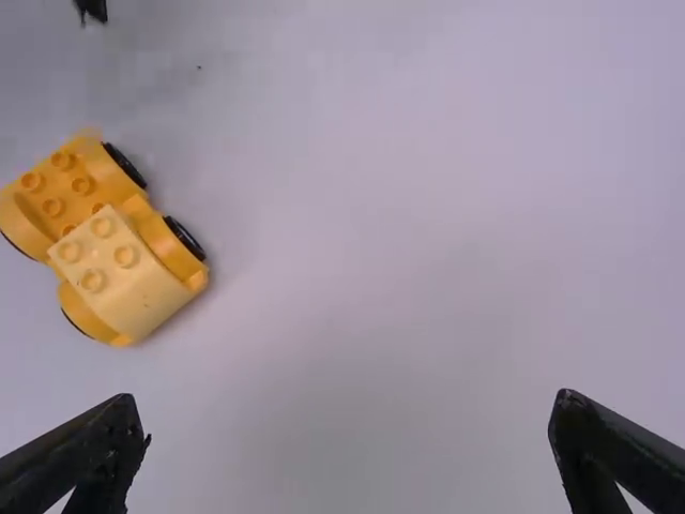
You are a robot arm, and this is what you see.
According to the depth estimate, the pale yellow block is 17.1 cm from the camera.
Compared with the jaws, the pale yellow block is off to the left.
